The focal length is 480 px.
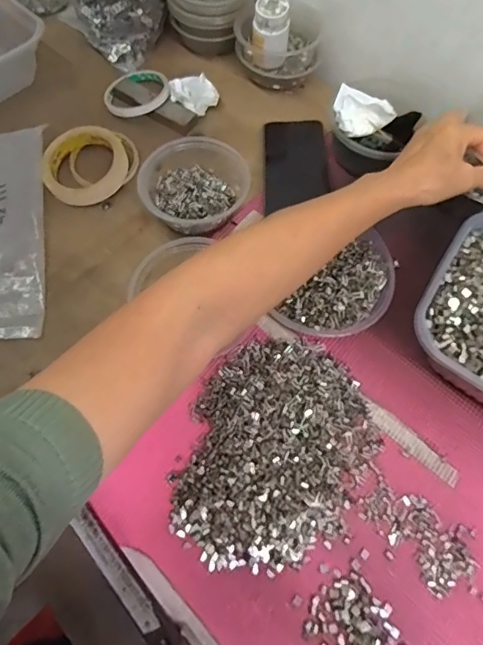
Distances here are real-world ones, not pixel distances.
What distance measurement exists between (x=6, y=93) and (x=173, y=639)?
0.605 m

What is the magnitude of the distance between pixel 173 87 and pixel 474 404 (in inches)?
18.95

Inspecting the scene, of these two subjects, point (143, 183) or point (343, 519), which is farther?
point (143, 183)

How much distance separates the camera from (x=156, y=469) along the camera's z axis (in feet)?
1.451

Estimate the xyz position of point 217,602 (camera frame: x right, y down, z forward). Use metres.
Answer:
(-0.020, 0.205, 0.413)

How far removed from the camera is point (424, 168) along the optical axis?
409 mm

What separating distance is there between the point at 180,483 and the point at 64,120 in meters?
0.460

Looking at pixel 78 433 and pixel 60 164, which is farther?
pixel 60 164

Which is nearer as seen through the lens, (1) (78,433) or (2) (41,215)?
(1) (78,433)

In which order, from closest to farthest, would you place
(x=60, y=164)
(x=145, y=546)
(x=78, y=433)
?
(x=78, y=433)
(x=145, y=546)
(x=60, y=164)

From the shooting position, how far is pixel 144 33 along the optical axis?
59.7 centimetres

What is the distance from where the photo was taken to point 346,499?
438 mm

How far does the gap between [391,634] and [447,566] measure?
66 millimetres

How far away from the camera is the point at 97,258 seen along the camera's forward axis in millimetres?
515

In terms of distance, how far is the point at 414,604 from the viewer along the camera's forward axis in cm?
41.8

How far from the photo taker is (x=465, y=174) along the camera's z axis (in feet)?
1.374

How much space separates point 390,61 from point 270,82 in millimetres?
151

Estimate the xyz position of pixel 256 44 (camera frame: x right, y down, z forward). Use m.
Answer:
(0.019, -0.343, 0.545)

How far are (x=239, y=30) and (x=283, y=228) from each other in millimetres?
370

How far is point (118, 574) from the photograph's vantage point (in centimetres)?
40.5

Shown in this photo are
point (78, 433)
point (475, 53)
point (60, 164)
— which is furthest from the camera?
point (60, 164)

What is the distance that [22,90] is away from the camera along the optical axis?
0.594 m

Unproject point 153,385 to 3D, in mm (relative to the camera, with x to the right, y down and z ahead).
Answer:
(-52, 34, 292)
